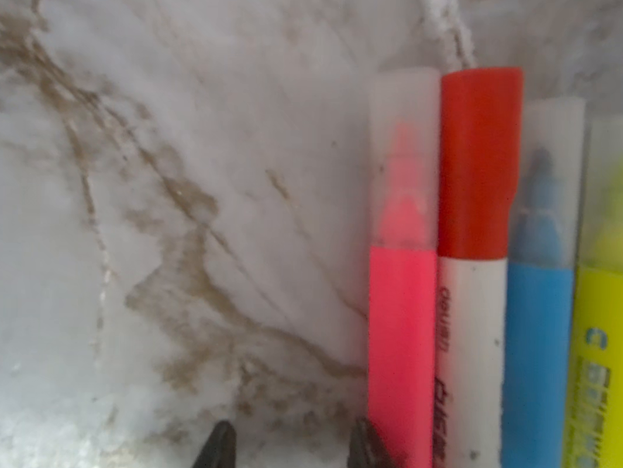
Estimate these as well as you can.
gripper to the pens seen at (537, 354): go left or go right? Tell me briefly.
My answer: right.

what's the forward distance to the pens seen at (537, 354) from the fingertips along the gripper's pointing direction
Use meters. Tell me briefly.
Roughly 0.007 meters.

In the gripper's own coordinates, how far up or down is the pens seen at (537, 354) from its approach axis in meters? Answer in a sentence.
That's 0.019 meters up, gripper frame.

